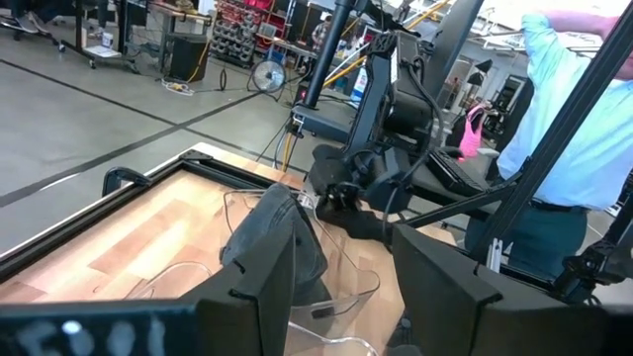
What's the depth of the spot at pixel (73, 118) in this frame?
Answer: 266 cm
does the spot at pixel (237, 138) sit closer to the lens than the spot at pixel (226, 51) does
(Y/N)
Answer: Y
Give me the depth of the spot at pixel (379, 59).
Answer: 63 cm
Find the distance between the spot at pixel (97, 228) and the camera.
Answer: 51 cm
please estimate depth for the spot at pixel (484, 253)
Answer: 73 cm
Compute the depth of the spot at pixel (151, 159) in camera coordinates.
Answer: 247 cm
